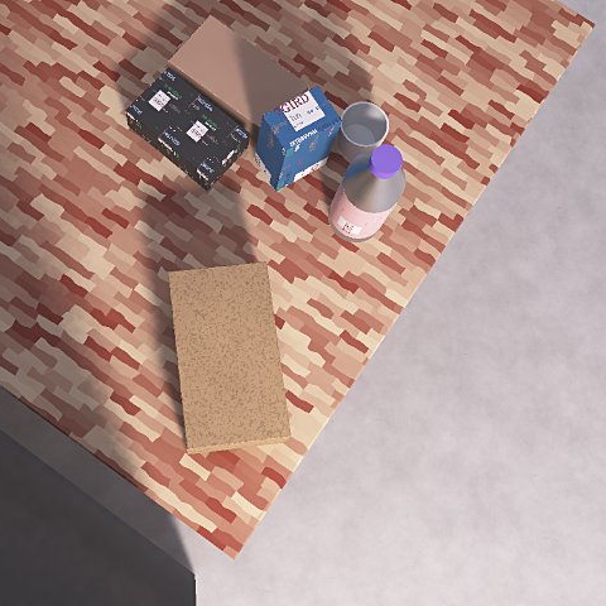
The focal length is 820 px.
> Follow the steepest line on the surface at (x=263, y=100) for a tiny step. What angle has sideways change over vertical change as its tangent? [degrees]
Approx. 90°.
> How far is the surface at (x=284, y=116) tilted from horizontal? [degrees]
Approx. 0°.
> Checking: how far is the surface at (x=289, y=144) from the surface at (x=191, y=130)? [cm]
Approx. 13 cm.
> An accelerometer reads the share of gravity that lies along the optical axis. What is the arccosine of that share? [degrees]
Approx. 16°.
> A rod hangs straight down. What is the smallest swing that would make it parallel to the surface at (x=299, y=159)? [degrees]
Approx. 0°.
